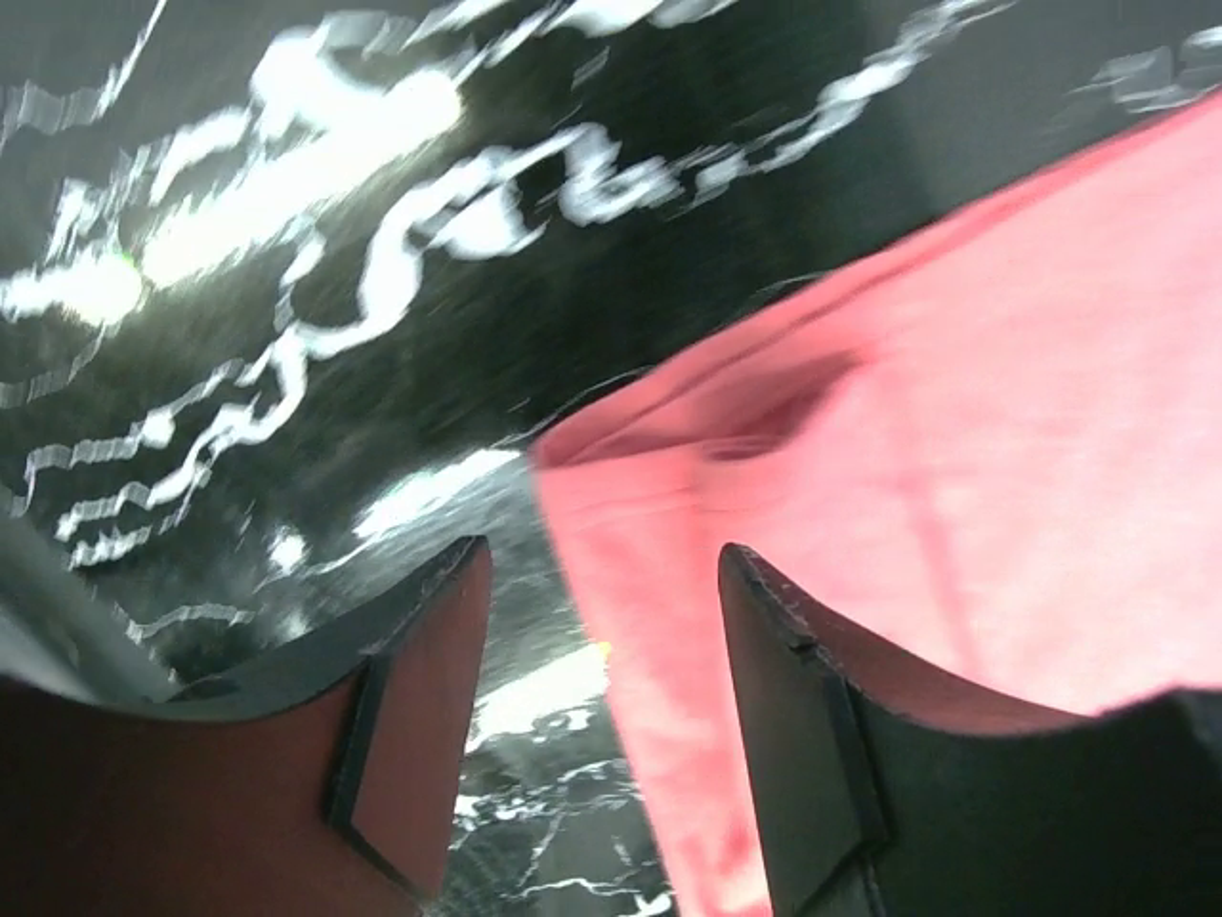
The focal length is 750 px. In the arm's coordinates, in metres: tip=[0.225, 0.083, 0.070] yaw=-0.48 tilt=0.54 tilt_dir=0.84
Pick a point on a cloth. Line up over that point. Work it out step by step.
Cloth: pixel (965, 434)
Spot straight below the gripper: (576, 465)
Offset right in the picture ≈ 0.116 m
Offset up in the picture ≈ 0.004 m
Picture right, in the arm's axes = (cos(yaw), sin(yaw)) = (cos(-0.48), sin(-0.48)) = (0.887, -0.462)
Picture up, in the arm's axes = (-sin(yaw), cos(yaw)) = (0.462, 0.887)
Move = offset right × picture right + offset up × picture up = 0.116 × (0.887, -0.462) + 0.004 × (0.462, 0.887) = (0.105, -0.050) m
New position = tip + move = (0.225, 0.083) + (0.105, -0.050) = (0.330, 0.033) m
Length of the move = √(0.105² + (-0.050)²) = 0.116 m
Lined up already (within 0.02 m)? 0.116 ≥ 0.02, so no
